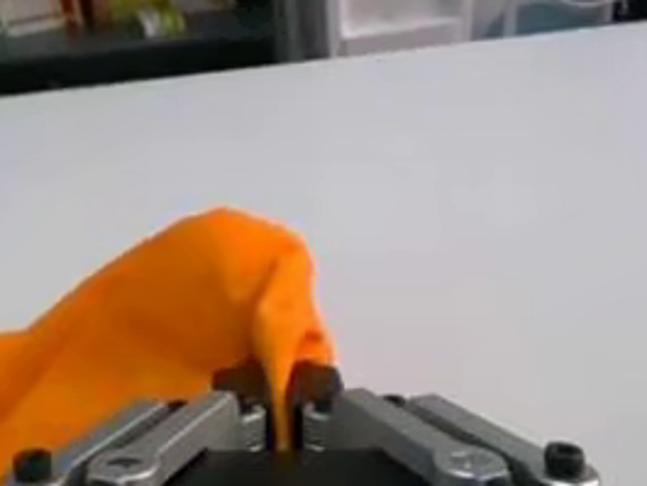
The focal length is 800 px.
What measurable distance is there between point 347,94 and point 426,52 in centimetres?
8.4

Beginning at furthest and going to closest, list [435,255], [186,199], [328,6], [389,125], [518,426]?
[328,6]
[389,125]
[186,199]
[435,255]
[518,426]

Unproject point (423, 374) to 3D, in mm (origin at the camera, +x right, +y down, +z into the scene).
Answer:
(39, 53, 335)

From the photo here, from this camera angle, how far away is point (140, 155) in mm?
494

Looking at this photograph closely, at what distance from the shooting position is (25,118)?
0.546m

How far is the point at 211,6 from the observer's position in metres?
1.721

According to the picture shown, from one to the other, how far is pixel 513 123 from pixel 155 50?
1.203 metres

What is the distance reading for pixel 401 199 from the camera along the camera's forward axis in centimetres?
44.3

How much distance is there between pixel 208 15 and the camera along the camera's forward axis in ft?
5.559

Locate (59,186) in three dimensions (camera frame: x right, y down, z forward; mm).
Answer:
(-159, -34, 467)

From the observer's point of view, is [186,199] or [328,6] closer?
[186,199]

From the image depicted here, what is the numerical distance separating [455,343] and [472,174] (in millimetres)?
139

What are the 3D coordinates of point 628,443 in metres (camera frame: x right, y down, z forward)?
(0.108, 0.071, 0.305)

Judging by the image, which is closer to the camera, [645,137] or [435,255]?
[435,255]

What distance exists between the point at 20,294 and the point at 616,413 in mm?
268

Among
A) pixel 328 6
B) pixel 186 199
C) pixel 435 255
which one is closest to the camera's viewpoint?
pixel 435 255

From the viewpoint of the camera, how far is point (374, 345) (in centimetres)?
34.9

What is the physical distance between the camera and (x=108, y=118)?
0.539 meters

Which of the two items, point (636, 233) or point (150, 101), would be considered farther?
point (150, 101)

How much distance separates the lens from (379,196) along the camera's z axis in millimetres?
446

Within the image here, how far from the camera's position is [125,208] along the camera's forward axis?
1.455 ft

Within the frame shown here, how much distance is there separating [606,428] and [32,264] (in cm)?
27.6

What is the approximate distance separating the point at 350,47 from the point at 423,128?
112.6 cm
